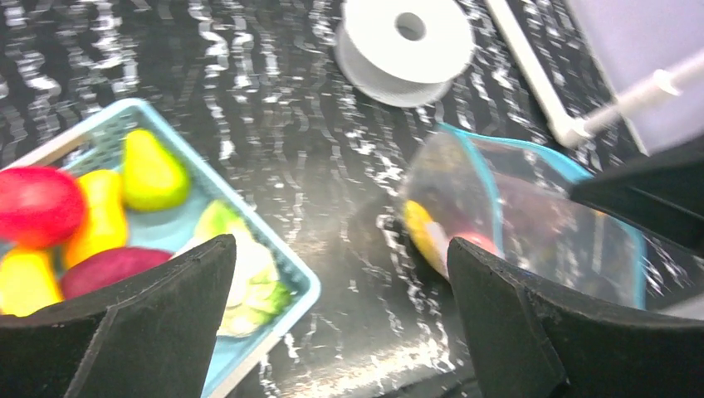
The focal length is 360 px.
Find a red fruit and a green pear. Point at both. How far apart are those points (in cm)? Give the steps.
Red fruit: at (42, 202), depth ≈ 31.2 cm
Green pear: at (154, 174), depth ≈ 37.6 cm
Gap in the image plane ≈ 7.2 cm
Depth gap = 37.6 - 31.2 = 6.4 cm
Straight-line distance = sqrt(gap in the image plane^2 + depth gap^2) = sqrt(7.2^2 + 6.4^2) = 9.6 cm
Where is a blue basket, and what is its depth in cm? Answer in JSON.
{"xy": [162, 228], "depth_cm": 42.3}
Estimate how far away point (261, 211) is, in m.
0.461
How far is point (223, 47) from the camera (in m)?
0.521
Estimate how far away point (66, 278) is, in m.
0.323
